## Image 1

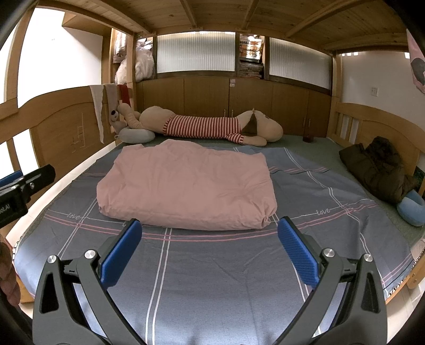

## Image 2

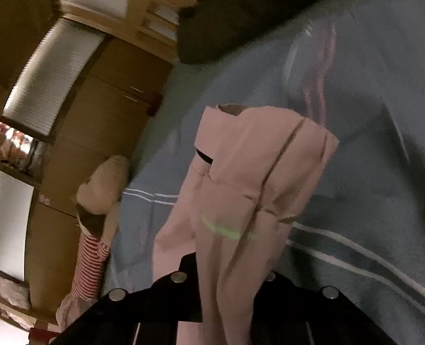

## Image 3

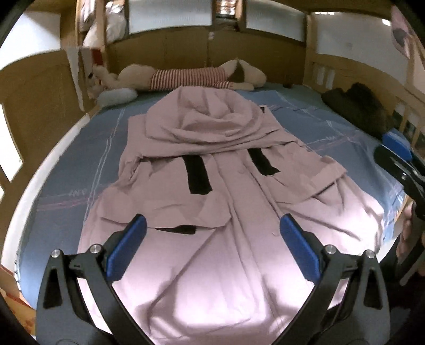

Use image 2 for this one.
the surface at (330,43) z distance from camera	0.160 metres
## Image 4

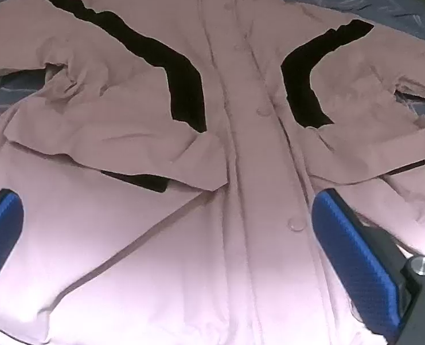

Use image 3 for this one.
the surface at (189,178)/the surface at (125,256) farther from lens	the surface at (189,178)
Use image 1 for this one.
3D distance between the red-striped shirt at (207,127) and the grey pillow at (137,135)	0.487 metres
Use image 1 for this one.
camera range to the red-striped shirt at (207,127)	1.091 metres
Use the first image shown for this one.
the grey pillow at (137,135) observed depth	1.013 metres
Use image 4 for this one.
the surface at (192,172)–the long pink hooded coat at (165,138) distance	0.044 metres
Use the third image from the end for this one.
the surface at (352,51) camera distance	0.133 metres
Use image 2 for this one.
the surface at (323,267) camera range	0.103 metres
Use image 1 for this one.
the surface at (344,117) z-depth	1.065 metres
